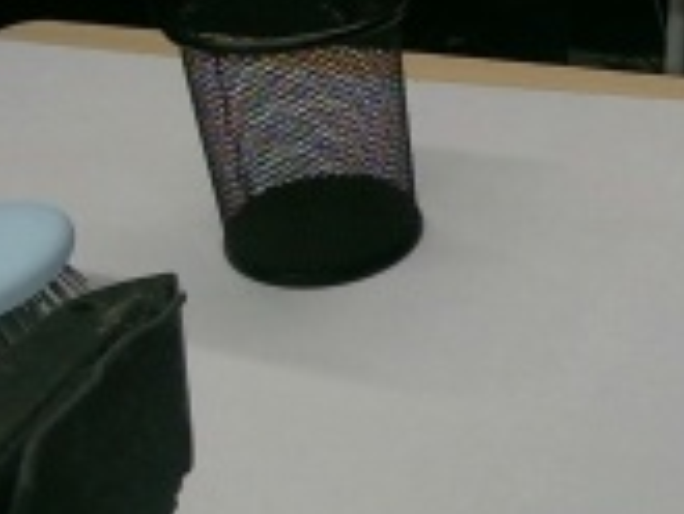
Input: How far does the camera sit from pixel (47, 433)?
[1] 7.0 cm [2] 3.4 cm [3] 14.7 cm [4] 30.8 cm
Output: 1
Input: From the camera, how far is pixel (582, 300)?
[1] 67.6 cm [2] 32.5 cm
Output: 2
Input: Distance from camera: which is greater, pixel (507, 420) or pixel (39, 130)?
[1] pixel (507, 420) [2] pixel (39, 130)
Output: 2
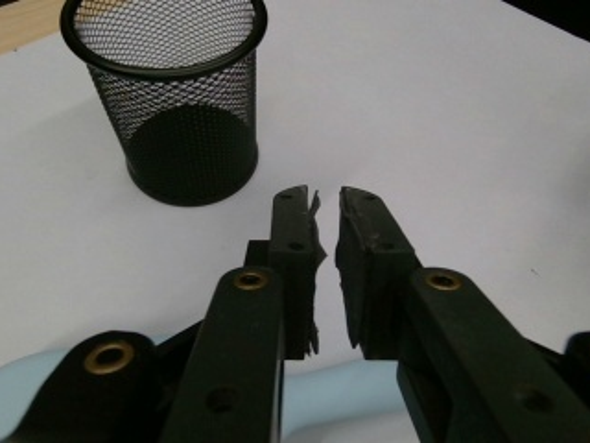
Input: How far does the camera sit from pixel (439, 357)?
[1] 2.1 cm [2] 6.2 cm [3] 1.2 cm [4] 3.6 cm
Output: 2
Input: From the camera, how far is pixel (456, 301)?
[1] 13.1 cm [2] 25.3 cm [3] 6.8 cm
Output: 3
Input: Distance from camera: which is greater, pixel (570, 418) or pixel (58, 157)?
[1] pixel (58, 157) [2] pixel (570, 418)
Output: 1
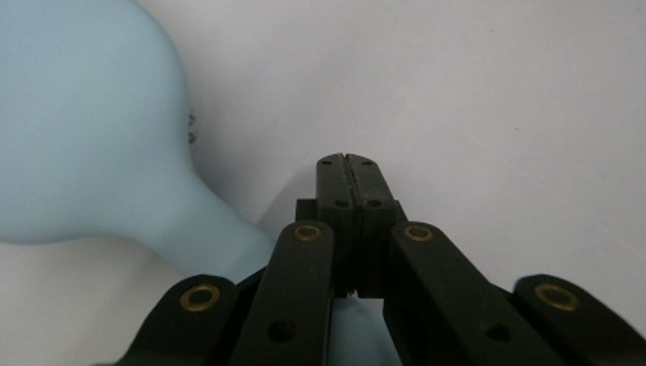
Input: How far does the camera sit from pixel (323, 116)?
[1] 6.3 cm [2] 12.0 cm [3] 22.8 cm
Output: 2
Input: From the camera, how far is pixel (238, 256)?
[1] 15.4 cm [2] 8.0 cm
Output: 2
Input: Distance from camera: which is greater, pixel (37, 322) or pixel (550, 41)?
[1] pixel (37, 322) [2] pixel (550, 41)
Output: 2
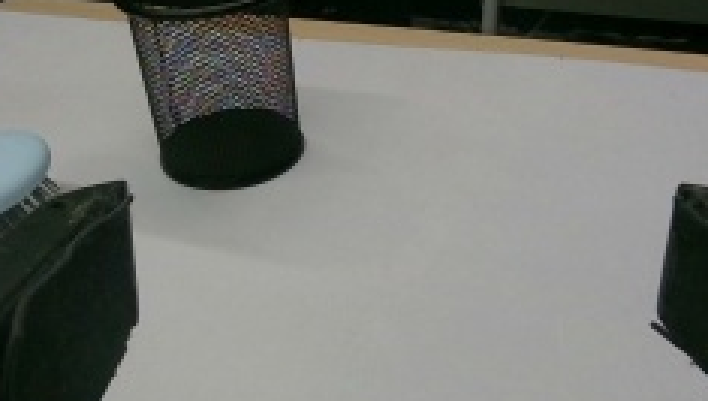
Input: How far does the camera sit from pixel (450, 206)?
[1] 22.6 cm [2] 32.9 cm [3] 47.8 cm
Output: 2
Input: From the camera, how far is pixel (131, 396)?
[1] 5.2 cm [2] 24.0 cm [3] 11.1 cm [4] 51.6 cm
Output: 2
Input: Distance from camera: which is greater, pixel (248, 230) or pixel (561, 70)?
[1] pixel (248, 230) [2] pixel (561, 70)
Output: 2
